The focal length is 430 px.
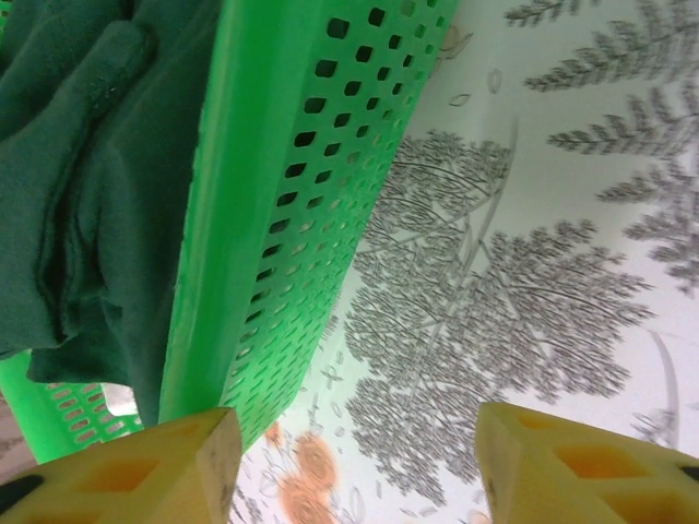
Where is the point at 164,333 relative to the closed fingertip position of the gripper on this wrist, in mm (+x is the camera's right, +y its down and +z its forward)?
(-57, -14, 34)

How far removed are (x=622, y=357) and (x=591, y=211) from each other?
0.044 meters

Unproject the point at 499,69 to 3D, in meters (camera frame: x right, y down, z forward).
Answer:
(0.044, -0.058, 0.127)

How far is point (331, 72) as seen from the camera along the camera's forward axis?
0.272 feet

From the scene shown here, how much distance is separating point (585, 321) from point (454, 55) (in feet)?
0.301

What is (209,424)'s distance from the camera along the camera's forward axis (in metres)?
0.080

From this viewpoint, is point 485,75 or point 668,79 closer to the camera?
point 668,79

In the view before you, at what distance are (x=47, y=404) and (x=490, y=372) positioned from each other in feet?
0.725

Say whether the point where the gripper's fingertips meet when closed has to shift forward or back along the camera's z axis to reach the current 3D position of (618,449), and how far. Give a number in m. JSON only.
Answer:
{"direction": "back", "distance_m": 0.025}

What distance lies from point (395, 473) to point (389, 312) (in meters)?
0.077

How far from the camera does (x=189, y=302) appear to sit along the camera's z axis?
8.5 centimetres

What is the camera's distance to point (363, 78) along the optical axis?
0.095 meters

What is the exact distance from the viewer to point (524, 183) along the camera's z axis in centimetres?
13.0

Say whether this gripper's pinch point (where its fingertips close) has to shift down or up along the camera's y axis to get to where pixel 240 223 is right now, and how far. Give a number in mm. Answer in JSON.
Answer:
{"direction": "up", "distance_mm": 43}

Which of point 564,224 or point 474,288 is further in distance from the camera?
point 474,288

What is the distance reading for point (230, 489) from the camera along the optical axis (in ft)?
0.289

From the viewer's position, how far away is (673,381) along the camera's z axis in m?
0.116

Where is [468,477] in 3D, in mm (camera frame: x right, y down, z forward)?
(46, 85, 167)

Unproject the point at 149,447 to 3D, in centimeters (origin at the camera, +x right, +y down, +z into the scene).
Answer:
(-3.5, 3.1, 7.2)

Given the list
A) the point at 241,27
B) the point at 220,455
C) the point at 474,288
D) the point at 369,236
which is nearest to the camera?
the point at 241,27

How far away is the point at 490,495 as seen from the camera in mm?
86

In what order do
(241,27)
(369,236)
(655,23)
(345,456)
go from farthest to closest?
(345,456), (369,236), (655,23), (241,27)

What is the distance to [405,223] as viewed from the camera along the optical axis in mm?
160

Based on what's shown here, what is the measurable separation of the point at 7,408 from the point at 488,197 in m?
0.494

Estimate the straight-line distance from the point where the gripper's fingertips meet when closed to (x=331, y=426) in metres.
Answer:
0.131
